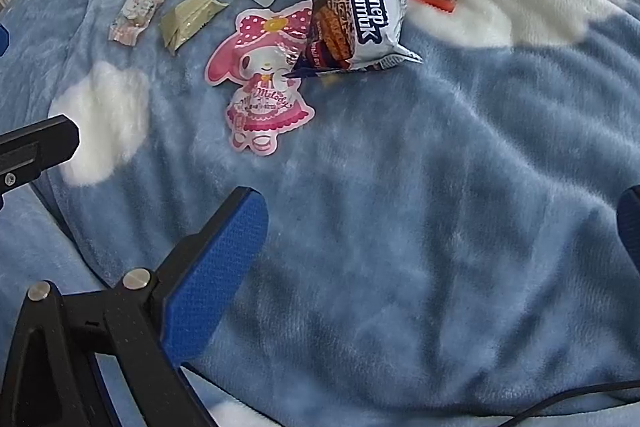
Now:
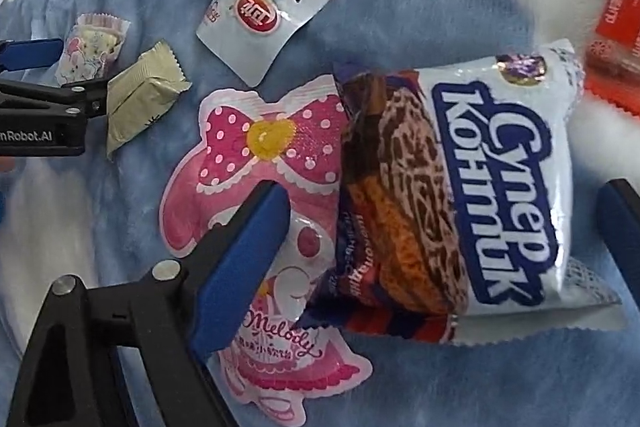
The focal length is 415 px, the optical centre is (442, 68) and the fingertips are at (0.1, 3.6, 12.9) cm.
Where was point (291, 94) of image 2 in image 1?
[286, 9]
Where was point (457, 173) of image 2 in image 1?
[353, 0]
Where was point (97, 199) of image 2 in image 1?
[153, 74]
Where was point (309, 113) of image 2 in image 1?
[295, 15]
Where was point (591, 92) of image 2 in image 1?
[422, 1]
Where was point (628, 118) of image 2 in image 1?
[438, 11]
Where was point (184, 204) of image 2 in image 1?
[224, 56]
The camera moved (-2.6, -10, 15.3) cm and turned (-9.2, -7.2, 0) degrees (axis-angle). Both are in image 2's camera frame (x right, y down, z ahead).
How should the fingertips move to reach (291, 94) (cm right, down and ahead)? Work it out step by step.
In image 1: (286, 9)
Lens distortion: small
Without the rotation = (286, 9) rotated by (9.2, 7.2, 0) degrees = (339, -58)
Parallax in y = -58 − 94 = -152 px
Pixels from centre = -58 − 68 = -126 px
Depth = (focal length × move down − pixels from centre × move ahead) / parallax = (415 × (-10) − (-126) × 15.3) / (-152) = (-4150 − (-1927.8)) / (-152) = -2222.2 / (-152) = 14.6 cm
Right of the camera ≈ -5.6 cm
Down from the camera ≈ 1.0 cm
Offset = (right, down, depth) − fingertips = (-5.6, 1.0, 14.6) − (0.1, 3.6, 12.9) = (-5.7, -2.6, 1.7) cm
Would the fingertips close on that exact spot? no
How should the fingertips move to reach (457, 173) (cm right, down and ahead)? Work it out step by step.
In image 1: (353, 0)
Lens distortion: small
Without the rotation = (353, 0) rotated by (9.2, 7.2, 0) degrees = (404, -69)
Parallax in y = -69 − 173 = -242 px
Pixels from centre = -69 − 68 = -137 px
Depth = (focal length × move down − pixels from centre × move ahead) / parallax = (415 × (-10) − (-137) × 15.3) / (-242) = (-4150 − (-2096.1)) / (-242) = -2053.9 / (-242) = 8.5 cm
Right of the camera = (x − centre x) × depth / focal length = (457 − 442) × 8.5 / 415 = 0.3 cm
Down from the camera = (y − centre y) × depth / focal length = (173 − 68) × 8.5 / 415 = 2.2 cm
Offset = (right, down, depth) − fingertips = (0.3, 2.2, 8.5) − (0.1, 3.6, 12.9) = (0.2, -1.4, -4.4) cm
Would the fingertips close on that exact spot? no
